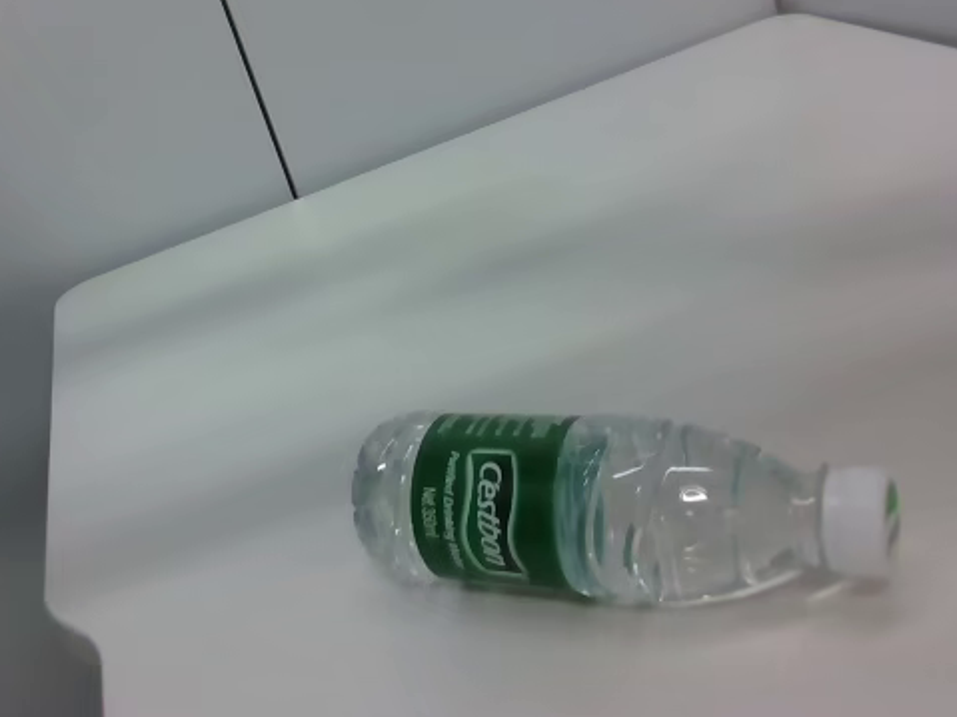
Input: In the real world, how wide is the bottle near (602, 508) (centimetres)?
Output: 6.0 cm
Input: I'm curious how long the bottle near (602, 508) is. (in centimetres)
Output: 17.7 cm
